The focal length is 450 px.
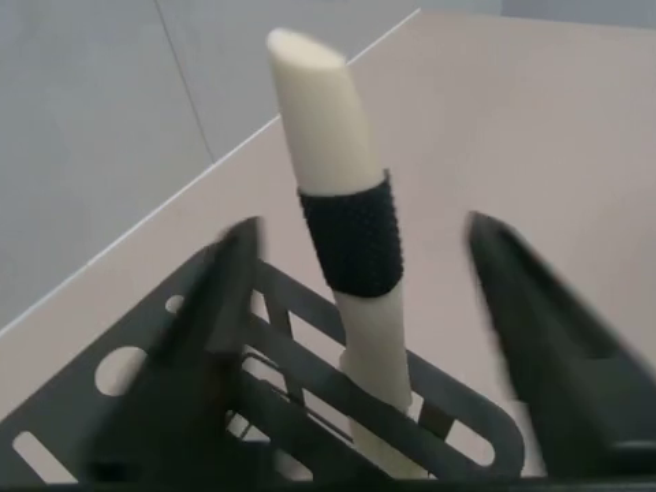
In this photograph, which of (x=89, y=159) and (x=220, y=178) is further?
(x=220, y=178)

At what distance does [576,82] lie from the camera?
0.688 meters

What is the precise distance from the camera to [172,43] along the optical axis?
1.665 feet

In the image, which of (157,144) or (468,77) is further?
(468,77)

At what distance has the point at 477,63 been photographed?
2.490 feet

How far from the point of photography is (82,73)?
44.0 cm

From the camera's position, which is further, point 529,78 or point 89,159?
point 529,78

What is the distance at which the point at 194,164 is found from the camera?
0.595 meters

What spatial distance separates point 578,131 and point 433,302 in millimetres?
362

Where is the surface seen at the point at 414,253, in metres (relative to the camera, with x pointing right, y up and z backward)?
(0.089, -0.008, -0.460)

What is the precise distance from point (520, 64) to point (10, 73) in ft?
2.347

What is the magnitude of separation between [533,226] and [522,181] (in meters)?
0.081

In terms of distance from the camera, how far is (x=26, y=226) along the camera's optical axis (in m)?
0.443

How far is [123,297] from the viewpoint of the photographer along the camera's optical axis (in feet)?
1.539

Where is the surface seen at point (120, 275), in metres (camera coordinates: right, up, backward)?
(-0.230, -0.033, -0.495)

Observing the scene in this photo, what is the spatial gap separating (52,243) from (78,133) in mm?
120

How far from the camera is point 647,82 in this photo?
0.670m
